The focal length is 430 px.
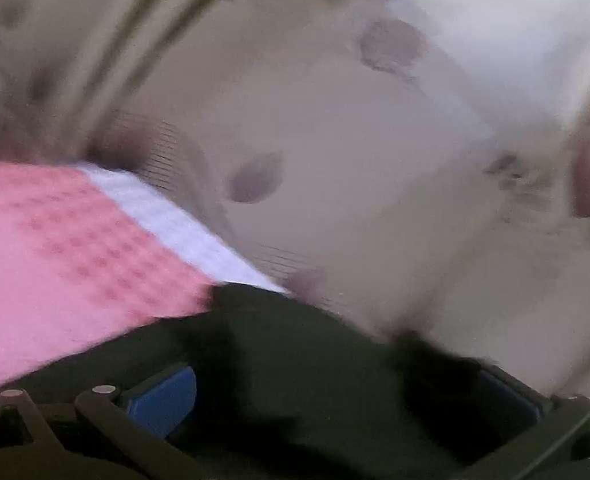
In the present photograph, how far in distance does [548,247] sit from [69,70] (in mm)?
595

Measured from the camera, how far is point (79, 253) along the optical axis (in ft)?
0.95

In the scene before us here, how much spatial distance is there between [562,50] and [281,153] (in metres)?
0.38

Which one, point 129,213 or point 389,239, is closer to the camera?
point 129,213

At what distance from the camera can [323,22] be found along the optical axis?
0.45 m

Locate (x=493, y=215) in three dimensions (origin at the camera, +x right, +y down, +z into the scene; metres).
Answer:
(0.229, -0.031, 0.462)

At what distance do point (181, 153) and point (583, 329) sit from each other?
0.56m

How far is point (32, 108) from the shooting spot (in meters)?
0.53

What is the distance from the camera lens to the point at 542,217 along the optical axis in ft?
1.34

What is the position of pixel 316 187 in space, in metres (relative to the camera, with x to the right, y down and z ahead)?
(0.025, -0.062, 0.509)

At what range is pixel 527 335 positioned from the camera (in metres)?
0.47

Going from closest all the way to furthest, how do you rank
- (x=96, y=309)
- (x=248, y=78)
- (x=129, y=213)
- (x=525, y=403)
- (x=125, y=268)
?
(x=525, y=403) → (x=96, y=309) → (x=125, y=268) → (x=129, y=213) → (x=248, y=78)

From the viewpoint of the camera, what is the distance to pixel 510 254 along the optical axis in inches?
17.06

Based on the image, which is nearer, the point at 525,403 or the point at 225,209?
the point at 525,403

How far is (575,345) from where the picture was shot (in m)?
0.46

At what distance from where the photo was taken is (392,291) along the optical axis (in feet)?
1.66

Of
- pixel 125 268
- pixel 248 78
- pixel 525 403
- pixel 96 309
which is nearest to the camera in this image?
pixel 525 403

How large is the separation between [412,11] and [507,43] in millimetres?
123

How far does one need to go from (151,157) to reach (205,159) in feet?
0.22

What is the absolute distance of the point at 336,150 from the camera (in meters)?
0.50

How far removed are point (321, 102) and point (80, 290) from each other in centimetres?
34.4

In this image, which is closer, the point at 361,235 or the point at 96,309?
the point at 96,309

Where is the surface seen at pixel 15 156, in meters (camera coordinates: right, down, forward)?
(-0.425, -0.131, 0.542)
